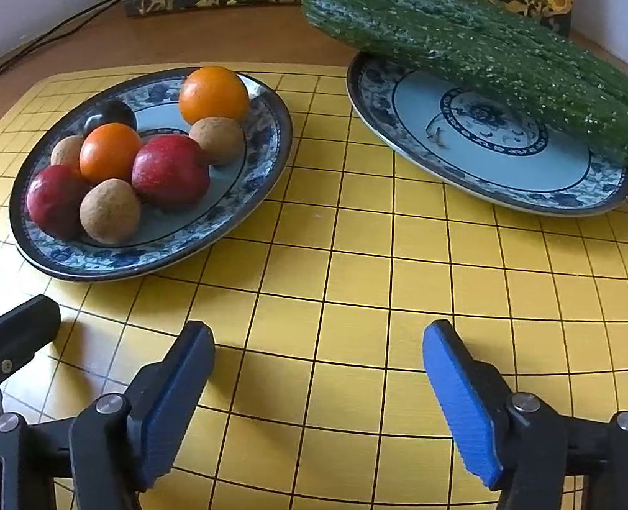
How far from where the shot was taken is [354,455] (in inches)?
4.10

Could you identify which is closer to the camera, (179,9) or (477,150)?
(477,150)

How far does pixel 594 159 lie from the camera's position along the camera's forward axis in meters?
0.17

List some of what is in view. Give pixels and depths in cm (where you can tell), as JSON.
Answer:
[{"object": "orange", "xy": [110, 153], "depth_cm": 14.0}, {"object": "dark plum", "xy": [110, 116]}]

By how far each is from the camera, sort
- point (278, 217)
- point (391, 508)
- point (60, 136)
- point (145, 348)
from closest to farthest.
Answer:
point (391, 508) → point (145, 348) → point (278, 217) → point (60, 136)

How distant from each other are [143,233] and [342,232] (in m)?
0.08

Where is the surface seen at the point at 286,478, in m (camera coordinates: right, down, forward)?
(-0.008, 0.067, 0.100)

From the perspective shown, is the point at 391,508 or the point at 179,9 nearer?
the point at 391,508

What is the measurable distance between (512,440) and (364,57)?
8.18 inches

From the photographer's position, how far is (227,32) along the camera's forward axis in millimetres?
280

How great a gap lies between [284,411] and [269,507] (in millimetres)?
32

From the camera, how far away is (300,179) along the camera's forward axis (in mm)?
170

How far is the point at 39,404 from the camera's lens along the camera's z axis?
107 mm

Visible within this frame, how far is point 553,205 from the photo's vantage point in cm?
14.4

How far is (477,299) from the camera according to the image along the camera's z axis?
13.4 cm

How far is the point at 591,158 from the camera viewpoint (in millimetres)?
171

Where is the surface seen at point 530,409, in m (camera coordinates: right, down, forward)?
(0.046, 0.034, 0.068)

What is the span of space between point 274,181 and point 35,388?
0.13 meters
